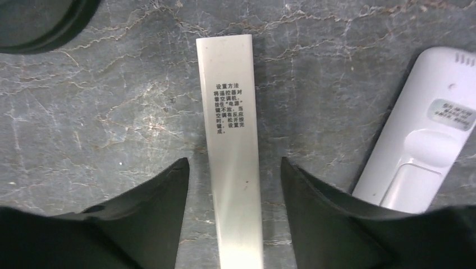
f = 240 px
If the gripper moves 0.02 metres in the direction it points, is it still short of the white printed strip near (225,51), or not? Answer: Yes.
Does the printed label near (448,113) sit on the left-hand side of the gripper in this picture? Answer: No.
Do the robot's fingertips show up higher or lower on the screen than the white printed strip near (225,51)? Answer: Lower.
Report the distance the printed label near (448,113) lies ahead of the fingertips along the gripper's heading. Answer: 13 millimetres.
